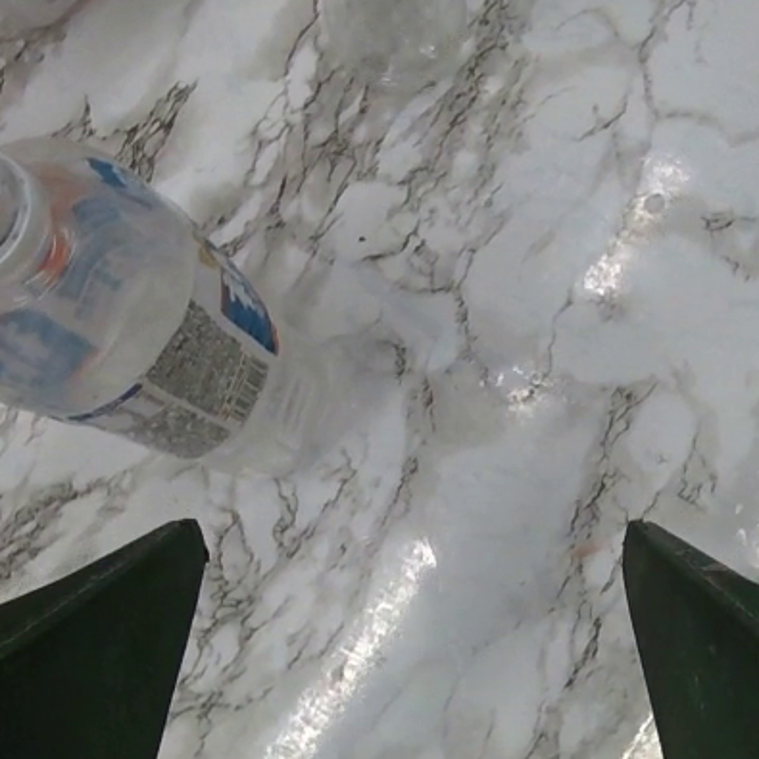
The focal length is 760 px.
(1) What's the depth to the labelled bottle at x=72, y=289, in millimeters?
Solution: 170 millimetres
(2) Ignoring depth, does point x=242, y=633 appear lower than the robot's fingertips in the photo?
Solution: Yes
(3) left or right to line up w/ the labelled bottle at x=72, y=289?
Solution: Left
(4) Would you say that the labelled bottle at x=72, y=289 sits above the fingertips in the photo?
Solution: Yes
